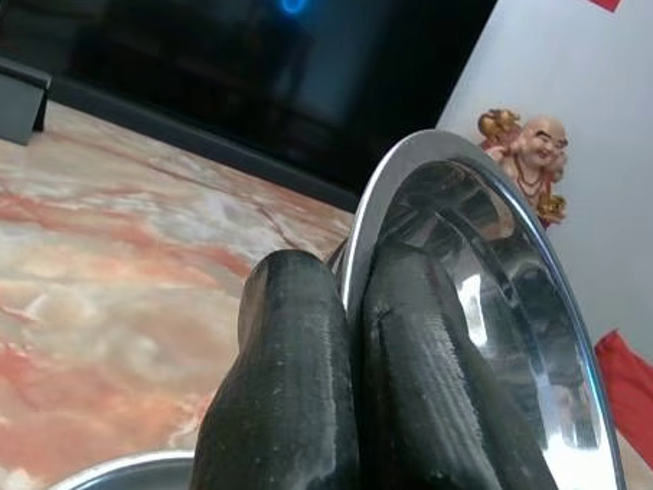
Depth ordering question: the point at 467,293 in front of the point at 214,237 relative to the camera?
yes

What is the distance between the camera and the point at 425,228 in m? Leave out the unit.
0.173

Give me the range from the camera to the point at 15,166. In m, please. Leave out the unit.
0.554

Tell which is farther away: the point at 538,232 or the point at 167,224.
point at 167,224

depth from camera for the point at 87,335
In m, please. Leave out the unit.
0.361

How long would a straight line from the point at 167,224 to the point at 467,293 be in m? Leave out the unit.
0.434

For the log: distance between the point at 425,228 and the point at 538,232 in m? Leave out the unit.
0.045

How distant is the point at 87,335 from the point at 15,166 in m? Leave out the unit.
0.280

